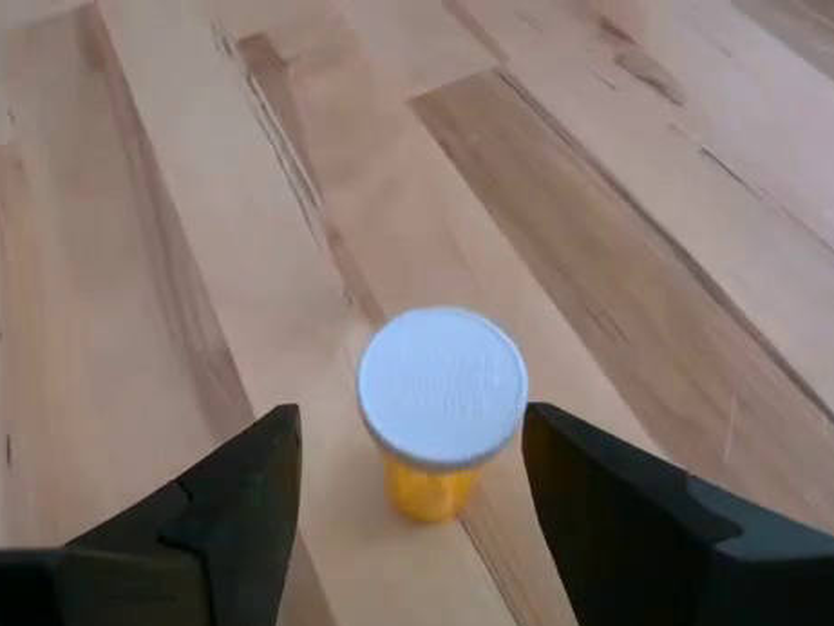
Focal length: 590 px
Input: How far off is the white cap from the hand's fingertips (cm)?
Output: Around 2.0 cm to the white cap.
